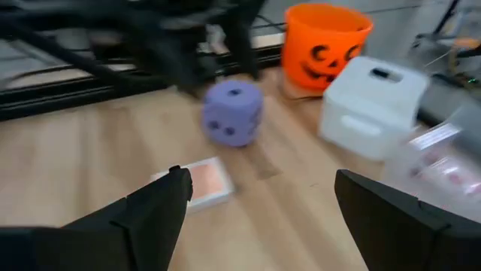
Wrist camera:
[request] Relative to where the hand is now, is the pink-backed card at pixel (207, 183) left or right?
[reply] Left
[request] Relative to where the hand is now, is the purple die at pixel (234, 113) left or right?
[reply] Left
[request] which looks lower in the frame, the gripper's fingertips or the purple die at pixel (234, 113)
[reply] The gripper's fingertips
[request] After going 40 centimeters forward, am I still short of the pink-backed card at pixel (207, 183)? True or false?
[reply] False
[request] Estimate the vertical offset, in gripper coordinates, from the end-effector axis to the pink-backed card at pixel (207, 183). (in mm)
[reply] Down 119 millimeters
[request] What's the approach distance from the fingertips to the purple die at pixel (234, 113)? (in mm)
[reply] 250 millimeters
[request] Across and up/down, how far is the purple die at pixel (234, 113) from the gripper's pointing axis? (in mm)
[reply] Left 21 millimeters, then down 39 millimeters
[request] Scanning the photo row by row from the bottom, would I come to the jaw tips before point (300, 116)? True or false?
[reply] True
